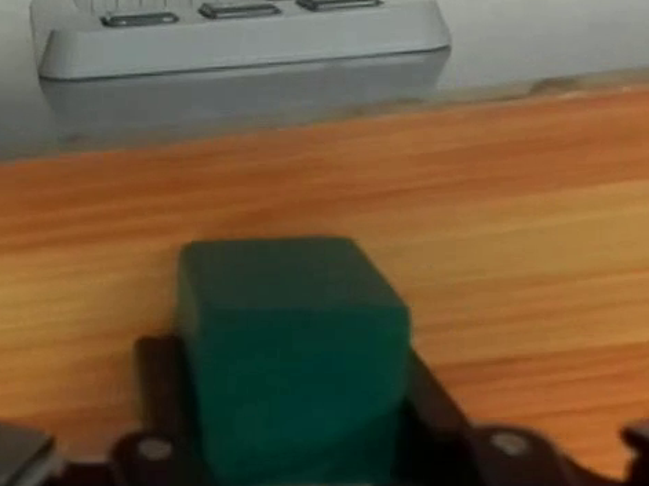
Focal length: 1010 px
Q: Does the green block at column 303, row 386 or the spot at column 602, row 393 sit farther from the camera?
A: The spot at column 602, row 393.
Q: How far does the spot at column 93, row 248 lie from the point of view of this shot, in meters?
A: 0.165 m.
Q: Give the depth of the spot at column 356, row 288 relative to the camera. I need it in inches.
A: 6.0 in.
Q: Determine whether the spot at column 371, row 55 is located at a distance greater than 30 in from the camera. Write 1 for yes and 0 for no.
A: 0
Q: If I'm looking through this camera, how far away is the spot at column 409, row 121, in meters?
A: 0.173 m.
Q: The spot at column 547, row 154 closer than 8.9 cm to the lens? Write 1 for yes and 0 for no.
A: 0
